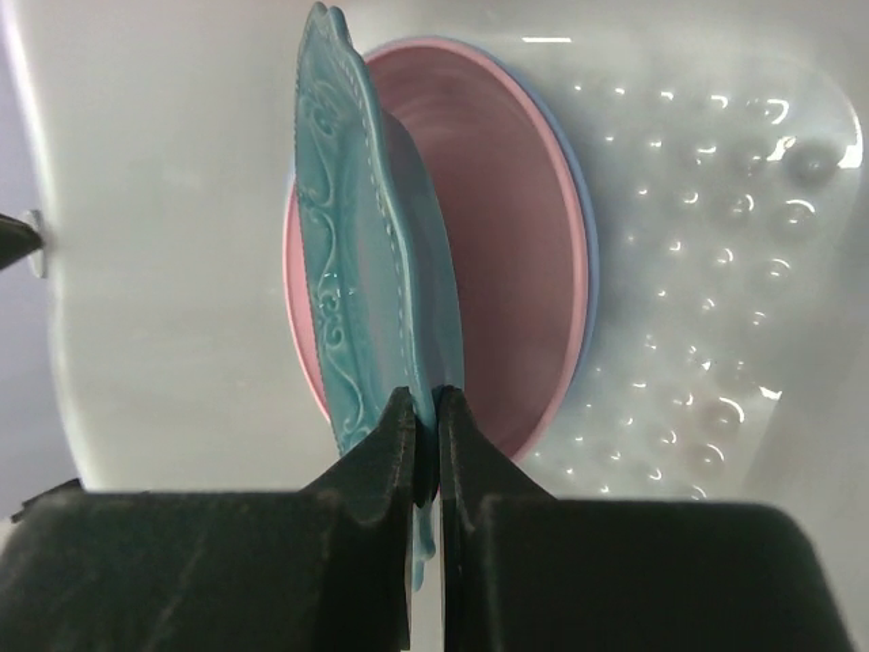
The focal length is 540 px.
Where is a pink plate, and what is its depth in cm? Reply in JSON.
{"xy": [490, 150], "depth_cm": 22.4}
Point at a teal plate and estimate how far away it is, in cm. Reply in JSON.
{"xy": [394, 211], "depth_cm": 12.0}
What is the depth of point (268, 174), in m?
0.312
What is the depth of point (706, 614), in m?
0.030
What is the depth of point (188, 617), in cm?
3.0
